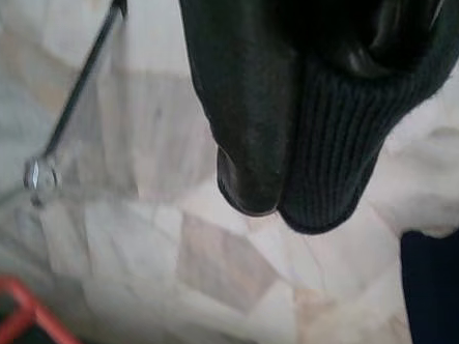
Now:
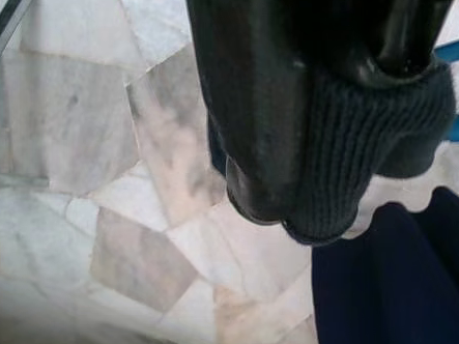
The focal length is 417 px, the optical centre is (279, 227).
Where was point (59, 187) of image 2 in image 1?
[147, 195]
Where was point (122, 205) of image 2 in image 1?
[204, 210]
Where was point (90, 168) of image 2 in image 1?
[174, 176]
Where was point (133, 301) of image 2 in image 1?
[216, 301]
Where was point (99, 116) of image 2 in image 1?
[182, 127]
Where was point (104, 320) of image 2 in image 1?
[190, 320]
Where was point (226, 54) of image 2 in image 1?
on the gripper
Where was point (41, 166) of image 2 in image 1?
[131, 177]
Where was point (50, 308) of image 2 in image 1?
[142, 308]
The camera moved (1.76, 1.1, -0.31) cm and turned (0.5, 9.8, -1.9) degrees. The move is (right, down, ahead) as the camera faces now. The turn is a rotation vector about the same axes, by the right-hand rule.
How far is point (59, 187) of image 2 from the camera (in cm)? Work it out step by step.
Same point in image 1: (147, 195)
Lens distortion: small
Without the rotation = (147, 195) rotated by (-0.5, -9.8, 1.9) degrees = (65, 191)
Parallax in x = 65 - 59 = 6 px, too small to triangulate
Depth: about 92.9 cm
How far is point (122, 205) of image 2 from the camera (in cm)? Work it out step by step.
Same point in image 1: (204, 210)
Lens distortion: small
Without the rotation = (204, 210) rotated by (-0.5, -9.8, 1.9) degrees = (128, 209)
Parallax in x = 128 - 122 = 6 px, too small to triangulate
Depth: about 94.5 cm
